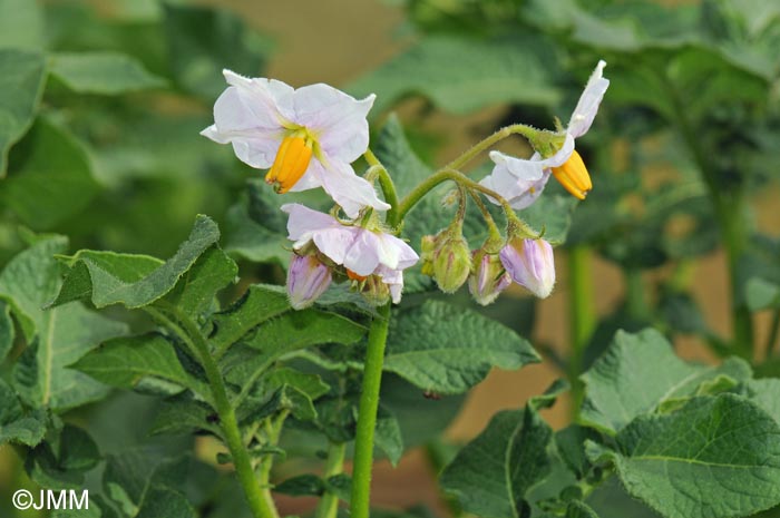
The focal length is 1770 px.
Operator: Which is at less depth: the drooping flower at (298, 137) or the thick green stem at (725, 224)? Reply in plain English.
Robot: The drooping flower is closest.
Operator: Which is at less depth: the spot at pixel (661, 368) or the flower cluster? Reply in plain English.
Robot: The flower cluster is closest.
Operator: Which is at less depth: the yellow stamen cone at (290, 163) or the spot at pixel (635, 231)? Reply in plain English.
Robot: The yellow stamen cone at (290, 163) is closest.
